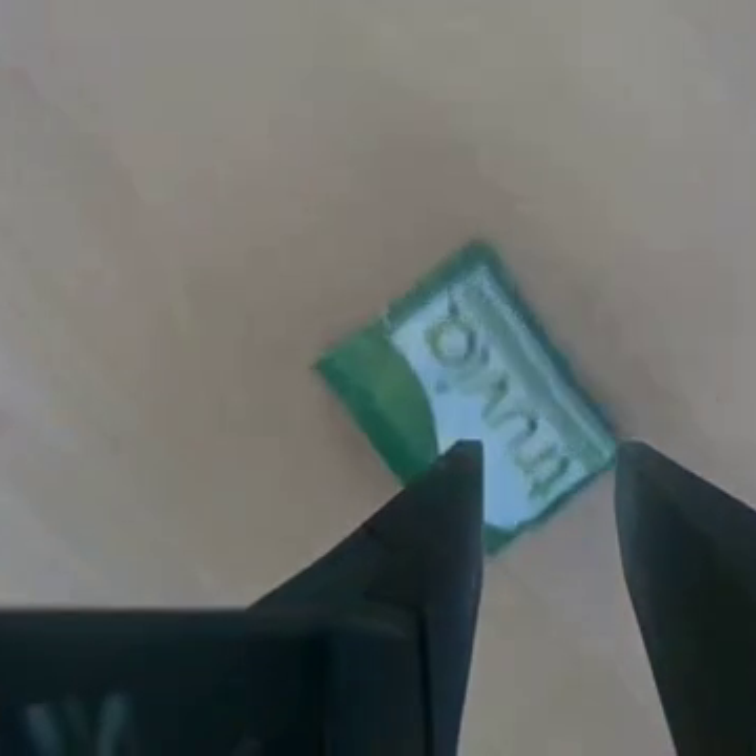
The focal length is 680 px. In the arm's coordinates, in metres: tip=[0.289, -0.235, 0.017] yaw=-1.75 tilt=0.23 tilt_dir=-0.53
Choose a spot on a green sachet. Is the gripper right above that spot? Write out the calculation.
Green sachet: at (450, 374)
Where the gripper would land: (523, 450)
Gap right in the picture ≈ -0.015 m
Gap up in the picture ≈ 0.016 m
Picture right, in the arm's axes = (cos(yaw), sin(yaw)) = (cos(-1.75), sin(-1.75)) = (-0.178, -0.984)
Picture up, in the arm's axes = (-sin(yaw), cos(yaw)) = (0.984, -0.178)
Move = gap right × picture right + gap up × picture up = -0.015 × (-0.178, -0.984) + 0.016 × (0.984, -0.178) = (0.018, 0.012) m
Target = tip + move = (0.289, -0.235) + (0.018, 0.012) = (0.307, -0.223) m
Distance to move = √(0.018² + 0.012²) = 0.022 m
Lined up (within 0.02 m)? 0.022 ≥ 0.02, so no
